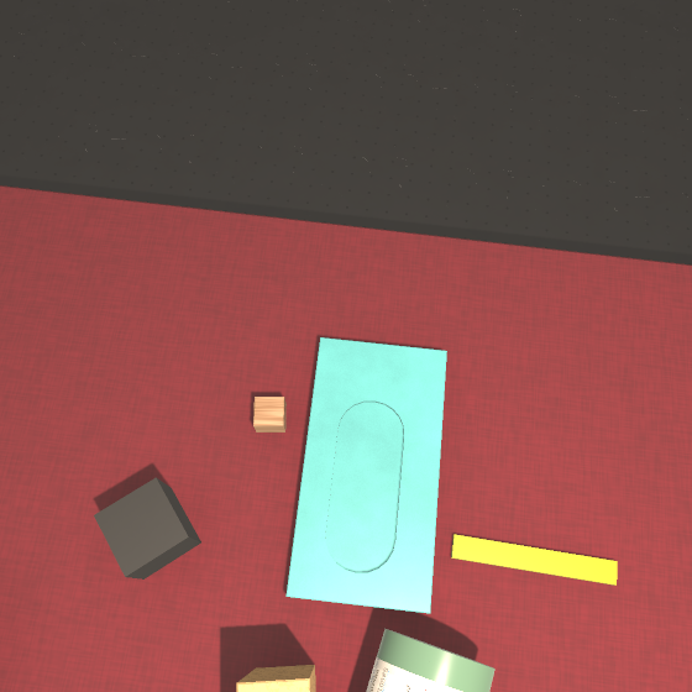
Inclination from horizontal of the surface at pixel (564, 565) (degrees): 0
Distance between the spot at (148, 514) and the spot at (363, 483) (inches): 5.0
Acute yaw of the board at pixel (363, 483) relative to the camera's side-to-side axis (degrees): 84
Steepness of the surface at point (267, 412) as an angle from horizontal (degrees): 0
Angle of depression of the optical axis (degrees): 70
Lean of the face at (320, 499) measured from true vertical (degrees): 90
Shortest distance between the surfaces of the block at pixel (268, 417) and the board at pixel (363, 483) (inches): 0.6
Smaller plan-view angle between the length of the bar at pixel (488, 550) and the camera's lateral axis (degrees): 9
